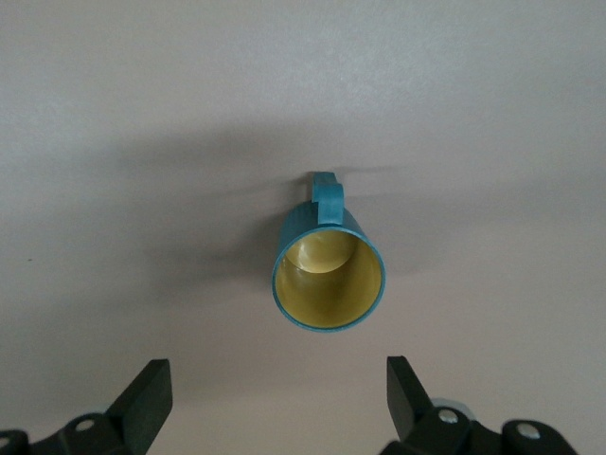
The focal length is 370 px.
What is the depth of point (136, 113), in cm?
30.8
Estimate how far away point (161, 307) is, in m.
0.368
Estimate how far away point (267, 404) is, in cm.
41.1
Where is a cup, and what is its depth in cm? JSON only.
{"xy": [329, 269], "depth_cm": 35.1}
